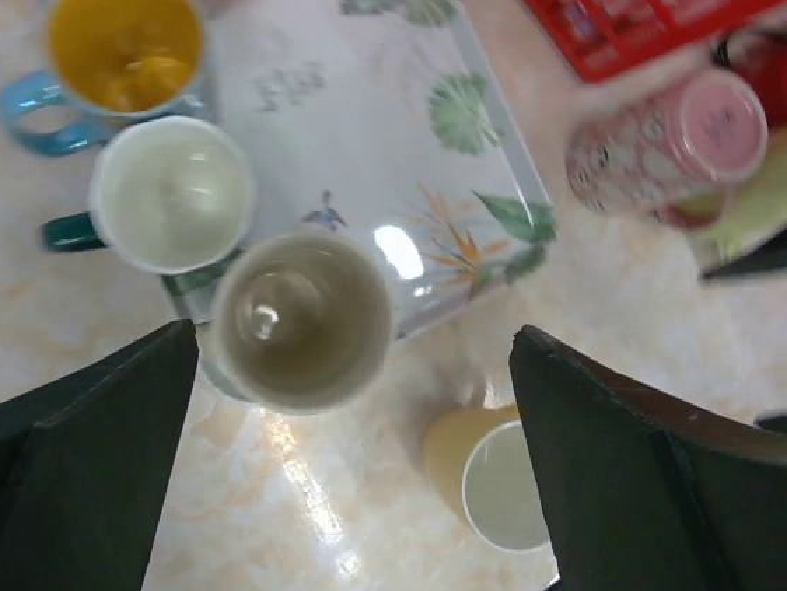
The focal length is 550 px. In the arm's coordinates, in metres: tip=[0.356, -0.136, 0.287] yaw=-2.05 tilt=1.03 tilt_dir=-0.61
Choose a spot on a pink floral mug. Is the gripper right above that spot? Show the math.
Pink floral mug: at (668, 149)
Spot straight below the gripper: (273, 345)
Error right in the image ≈ 0.258 m
Error up in the image ≈ 0.133 m
Image right, in the arm's axes = (cos(yaw), sin(yaw)) = (cos(-2.05), sin(-2.05)) = (-0.461, -0.887)
Image up, in the arm's axes = (-sin(yaw), cos(yaw)) = (0.887, -0.461)
Move = error right * image right + error up * image up = 0.258 * (-0.461, -0.887) + 0.133 * (0.887, -0.461) = (-0.001, -0.290) m
New position = tip + move = (0.356, -0.136) + (-0.001, -0.290) = (0.355, -0.426) m
Length of the move = sqrt((-0.001)^2 + (-0.290)^2) = 0.290 m
Lined up (within 0.02 m)? 0.290 >= 0.02, so no
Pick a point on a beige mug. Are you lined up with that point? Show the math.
Beige mug: at (301, 318)
Spot straight below the gripper: (273, 345)
Error right in the image ≈ 0.019 m
Error up in the image ≈ 0.020 m
Image right, in the arm's axes = (cos(yaw), sin(yaw)) = (cos(-2.05), sin(-2.05)) = (-0.461, -0.887)
Image up, in the arm's axes = (-sin(yaw), cos(yaw)) = (0.887, -0.461)
Move = error right * image right + error up * image up = 0.019 * (-0.461, -0.887) + 0.020 * (0.887, -0.461) = (0.009, -0.026) m
New position = tip + move = (0.356, -0.136) + (0.009, -0.026) = (0.365, -0.162) m
Length of the move = sqrt(0.009^2 + (-0.026)^2) = 0.028 m
Lined up (within 0.02 m)? 0.028 >= 0.02, so no
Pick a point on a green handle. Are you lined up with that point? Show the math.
Green handle: at (72, 233)
Spot straight below the gripper: (273, 345)
Error right in the image ≈ -0.117 m
Error up in the image ≈ 0.059 m
Image right, in the arm's axes = (cos(yaw), sin(yaw)) = (cos(-2.05), sin(-2.05)) = (-0.461, -0.887)
Image up, in the arm's axes = (-sin(yaw), cos(yaw)) = (0.887, -0.461)
Move = error right * image right + error up * image up = -0.117 * (-0.461, -0.887) + 0.059 * (0.887, -0.461) = (0.106, 0.077) m
New position = tip + move = (0.356, -0.136) + (0.106, 0.077) = (0.462, -0.059) m
Length of the move = sqrt(0.106^2 + 0.077^2) = 0.131 m
Lined up (within 0.02 m)? 0.131 >= 0.02, so no
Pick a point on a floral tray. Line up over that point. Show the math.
Floral tray: at (382, 114)
Spot straight below the gripper: (273, 345)
Error right in the image ≈ 0.082 m
Error up in the image ≈ 0.183 m
Image right, in the arm's axes = (cos(yaw), sin(yaw)) = (cos(-2.05), sin(-2.05)) = (-0.461, -0.887)
Image up, in the arm's axes = (-sin(yaw), cos(yaw)) = (0.887, -0.461)
Move = error right * image right + error up * image up = 0.082 * (-0.461, -0.887) + 0.183 * (0.887, -0.461) = (0.125, -0.157) m
New position = tip + move = (0.356, -0.136) + (0.125, -0.157) = (0.481, -0.293) m
Length of the move = sqrt(0.125^2 + (-0.157)^2) = 0.201 m
Lined up already (within 0.02 m)? 0.201 >= 0.02, so no
